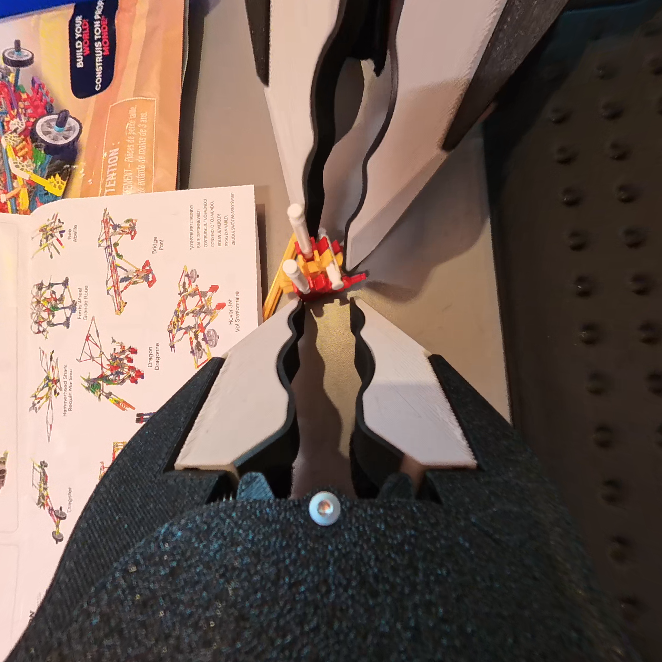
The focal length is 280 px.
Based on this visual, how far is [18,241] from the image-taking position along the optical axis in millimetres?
161

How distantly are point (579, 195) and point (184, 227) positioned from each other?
0.197 meters

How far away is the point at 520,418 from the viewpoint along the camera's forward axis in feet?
0.430

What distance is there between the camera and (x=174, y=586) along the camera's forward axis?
0.138ft

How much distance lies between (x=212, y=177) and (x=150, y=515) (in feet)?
0.588

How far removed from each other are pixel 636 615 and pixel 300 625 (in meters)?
0.157

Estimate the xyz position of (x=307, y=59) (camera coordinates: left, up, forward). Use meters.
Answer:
(0.008, 0.087, 0.089)

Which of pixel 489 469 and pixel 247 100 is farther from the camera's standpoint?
pixel 247 100

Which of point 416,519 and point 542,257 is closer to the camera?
point 416,519

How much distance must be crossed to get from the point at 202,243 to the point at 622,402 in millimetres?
209

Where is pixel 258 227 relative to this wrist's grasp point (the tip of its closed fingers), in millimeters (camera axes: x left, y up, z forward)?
(43, 46, 13)

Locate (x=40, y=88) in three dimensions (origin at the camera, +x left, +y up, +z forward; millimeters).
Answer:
(190, 158, 181)

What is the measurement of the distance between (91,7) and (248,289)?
21.5cm

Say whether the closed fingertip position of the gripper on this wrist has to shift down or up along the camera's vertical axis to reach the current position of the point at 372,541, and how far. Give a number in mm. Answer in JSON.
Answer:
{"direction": "down", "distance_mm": 51}

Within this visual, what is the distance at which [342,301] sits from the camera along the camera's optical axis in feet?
0.508

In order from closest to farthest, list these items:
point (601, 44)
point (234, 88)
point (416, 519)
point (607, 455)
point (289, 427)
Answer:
point (416, 519), point (289, 427), point (607, 455), point (601, 44), point (234, 88)

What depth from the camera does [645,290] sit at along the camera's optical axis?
4.79 inches

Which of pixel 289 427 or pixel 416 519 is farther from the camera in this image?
pixel 289 427

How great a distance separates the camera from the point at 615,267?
12.4 centimetres

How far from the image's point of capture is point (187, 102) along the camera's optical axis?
179 mm

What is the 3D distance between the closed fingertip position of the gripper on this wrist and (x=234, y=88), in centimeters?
15.4

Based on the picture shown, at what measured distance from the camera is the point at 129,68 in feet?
0.550

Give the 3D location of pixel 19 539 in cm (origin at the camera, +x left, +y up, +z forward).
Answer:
(17.1, -11.4, 15.2)

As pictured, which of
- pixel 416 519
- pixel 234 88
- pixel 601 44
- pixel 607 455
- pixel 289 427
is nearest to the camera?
pixel 416 519

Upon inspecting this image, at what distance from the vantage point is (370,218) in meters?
0.110

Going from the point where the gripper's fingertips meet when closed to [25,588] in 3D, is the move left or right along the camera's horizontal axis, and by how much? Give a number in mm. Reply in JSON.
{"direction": "left", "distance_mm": 164}

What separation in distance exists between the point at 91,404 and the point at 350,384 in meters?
0.135
